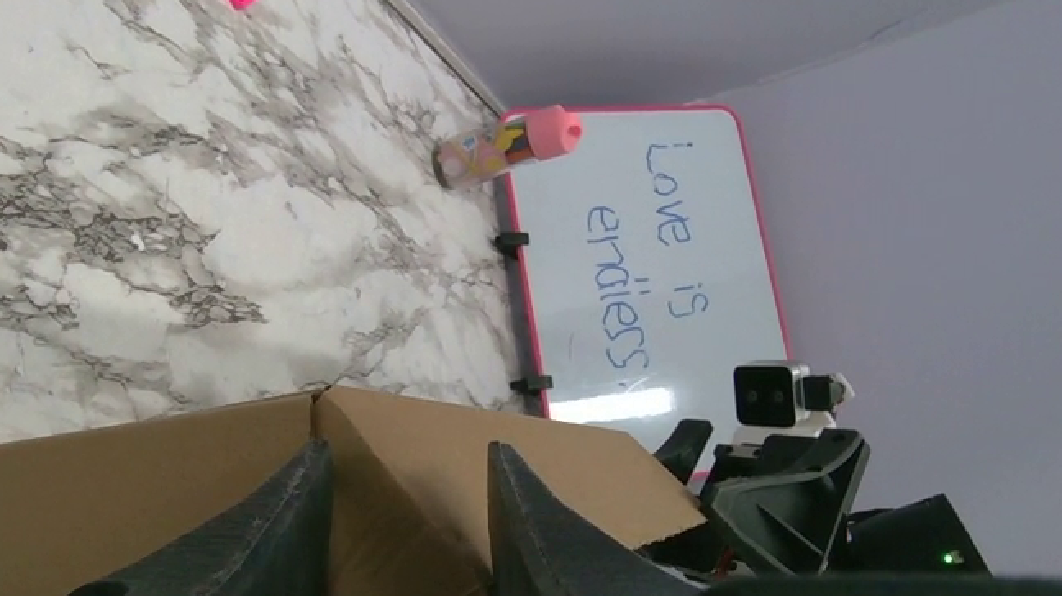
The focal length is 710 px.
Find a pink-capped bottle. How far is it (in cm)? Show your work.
Location: (535, 136)
Edges: (434, 171), (581, 120)
Size in the image = √((581 - 434)² + (171 - 120)²) = 156 px
Real size ≈ 13.7 cm
Depth = focal length × real size / size in the image = 710 × 13.7 / 156 = 62.4 cm
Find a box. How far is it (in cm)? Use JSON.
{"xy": [23, 518], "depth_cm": 19.1}
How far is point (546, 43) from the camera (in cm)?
76.1
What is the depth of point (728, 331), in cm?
77.9
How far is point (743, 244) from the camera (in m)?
0.801
